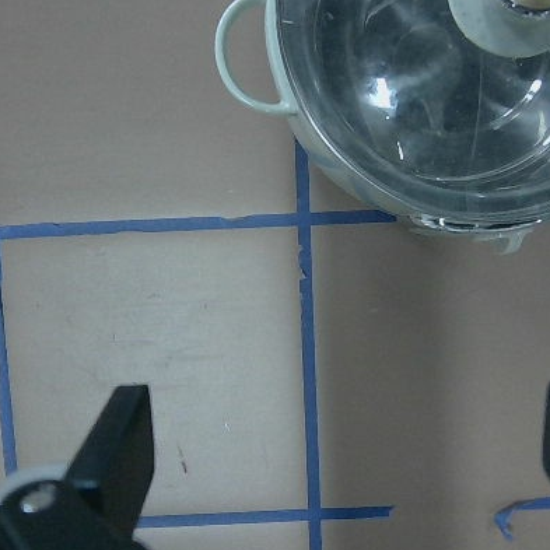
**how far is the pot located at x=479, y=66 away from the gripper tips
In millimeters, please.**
The gap is 337 mm.

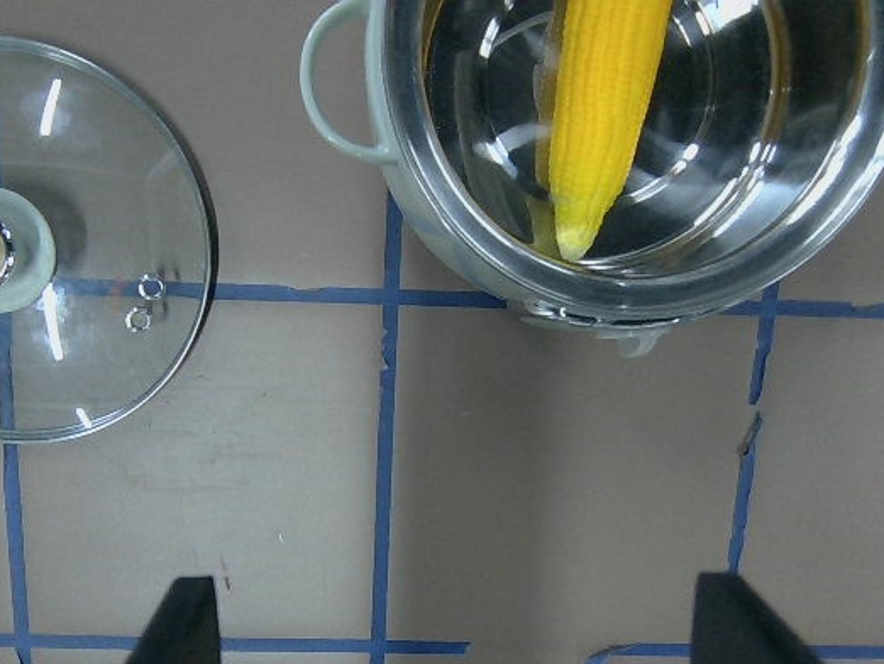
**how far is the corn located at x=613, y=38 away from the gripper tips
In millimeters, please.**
The gap is 315 mm.

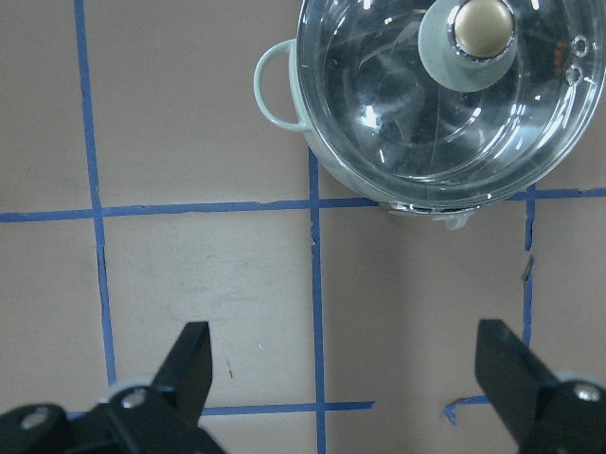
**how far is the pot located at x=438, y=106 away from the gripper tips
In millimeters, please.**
The gap is 331 mm.

